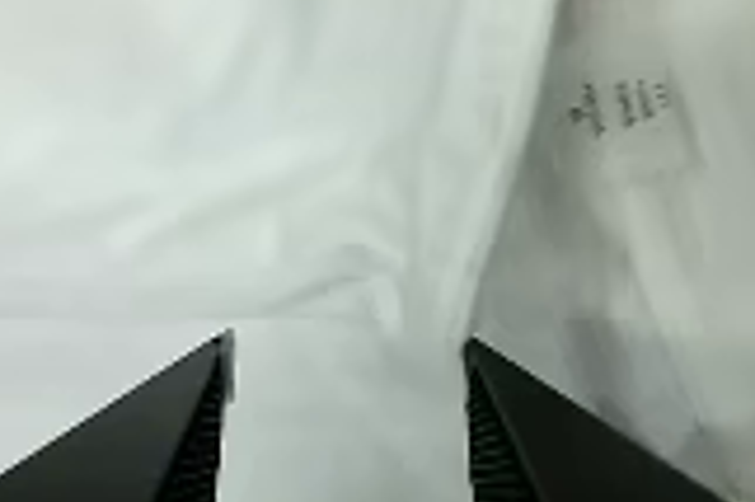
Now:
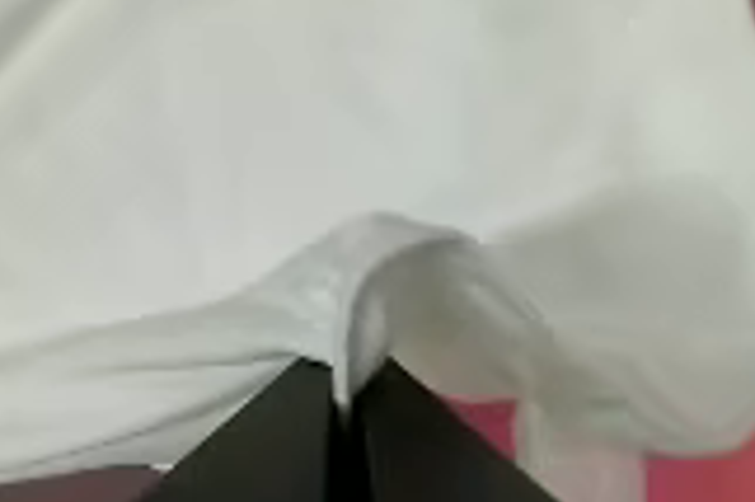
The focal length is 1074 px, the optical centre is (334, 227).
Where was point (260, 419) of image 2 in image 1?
on the gripper
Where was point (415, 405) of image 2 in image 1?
on the gripper
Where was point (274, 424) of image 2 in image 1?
on the gripper
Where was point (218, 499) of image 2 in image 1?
on the gripper
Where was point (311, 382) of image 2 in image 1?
on the gripper
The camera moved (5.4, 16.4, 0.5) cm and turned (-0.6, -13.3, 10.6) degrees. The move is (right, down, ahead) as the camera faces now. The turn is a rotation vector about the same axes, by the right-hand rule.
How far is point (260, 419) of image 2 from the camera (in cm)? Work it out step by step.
In image 1: it moves with the camera, so can't triangulate
Depth by eye: about 13.2 cm
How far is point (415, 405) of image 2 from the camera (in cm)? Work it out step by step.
In image 1: it moves with the camera, so can't triangulate
Depth by eye: about 13.8 cm
